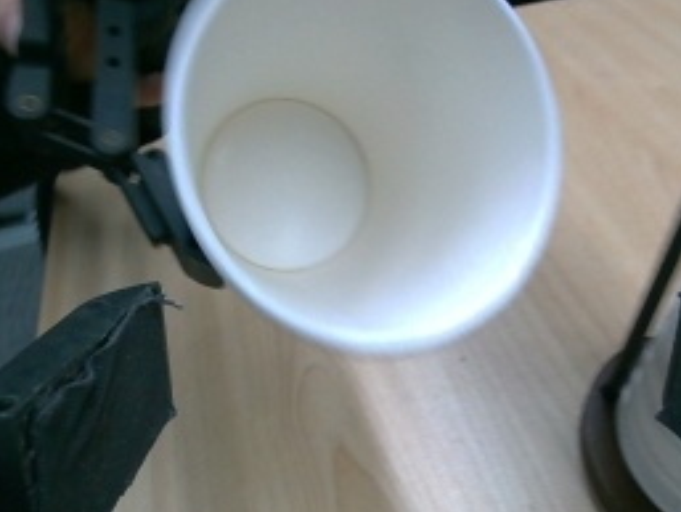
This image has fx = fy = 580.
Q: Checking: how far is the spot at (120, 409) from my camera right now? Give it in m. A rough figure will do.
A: 0.08 m
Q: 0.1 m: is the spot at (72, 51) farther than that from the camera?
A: yep
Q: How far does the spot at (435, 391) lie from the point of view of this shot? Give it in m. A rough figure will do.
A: 0.25 m
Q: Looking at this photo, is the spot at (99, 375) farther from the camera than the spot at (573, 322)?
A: nope
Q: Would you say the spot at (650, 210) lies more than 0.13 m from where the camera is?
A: yep
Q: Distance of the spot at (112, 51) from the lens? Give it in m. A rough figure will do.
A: 0.16 m
